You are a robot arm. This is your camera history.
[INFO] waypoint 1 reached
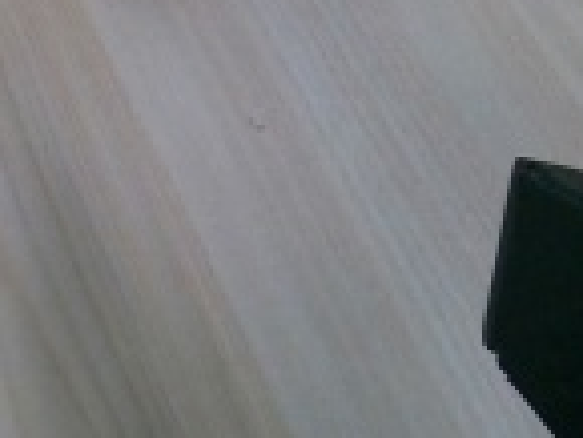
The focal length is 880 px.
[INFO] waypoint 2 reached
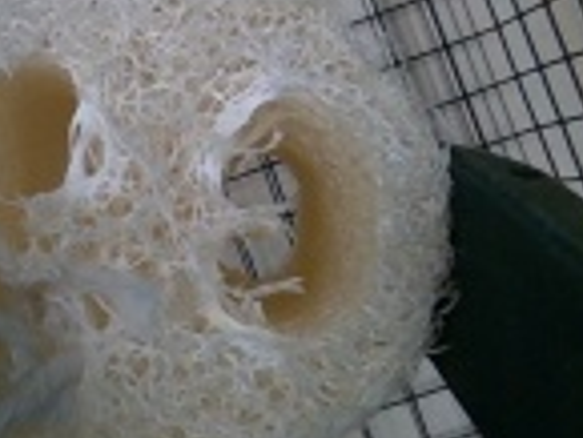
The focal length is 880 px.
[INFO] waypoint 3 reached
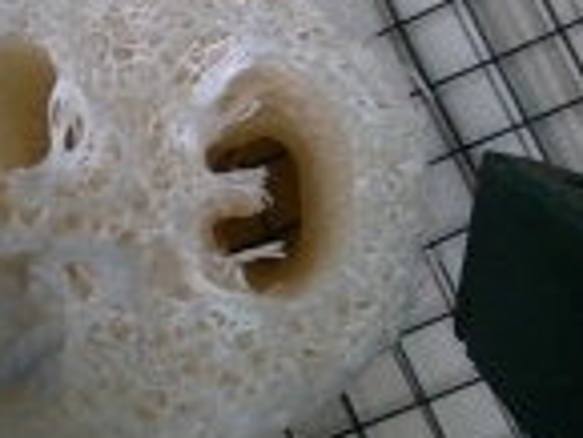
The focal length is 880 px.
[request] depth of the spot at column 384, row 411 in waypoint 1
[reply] 17.2 centimeters
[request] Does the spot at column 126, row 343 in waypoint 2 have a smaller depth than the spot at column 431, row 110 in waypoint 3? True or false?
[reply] True
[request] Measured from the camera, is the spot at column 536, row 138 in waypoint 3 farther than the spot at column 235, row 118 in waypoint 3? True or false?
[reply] True
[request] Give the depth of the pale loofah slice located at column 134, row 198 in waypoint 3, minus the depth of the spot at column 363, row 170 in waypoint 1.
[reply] -9.2 centimeters
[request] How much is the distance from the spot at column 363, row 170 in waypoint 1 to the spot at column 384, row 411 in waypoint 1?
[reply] 4.5 centimeters
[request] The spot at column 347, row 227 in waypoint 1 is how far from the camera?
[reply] 17.8 centimeters
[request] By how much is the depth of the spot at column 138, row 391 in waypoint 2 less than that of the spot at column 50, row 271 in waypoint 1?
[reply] 8.4 centimeters
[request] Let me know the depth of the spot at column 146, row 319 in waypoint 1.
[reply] 16.7 centimeters
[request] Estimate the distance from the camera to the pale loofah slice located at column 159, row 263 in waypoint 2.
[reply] 8.1 centimeters
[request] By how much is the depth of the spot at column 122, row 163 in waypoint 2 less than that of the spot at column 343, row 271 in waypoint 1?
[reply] 9.6 centimeters
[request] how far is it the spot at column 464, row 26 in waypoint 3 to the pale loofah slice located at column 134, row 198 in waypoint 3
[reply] 10.5 centimeters
